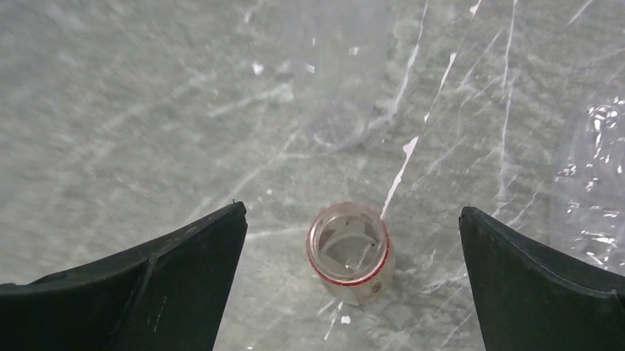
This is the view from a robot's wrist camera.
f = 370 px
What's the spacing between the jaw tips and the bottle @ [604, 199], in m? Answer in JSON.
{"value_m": 0.295}

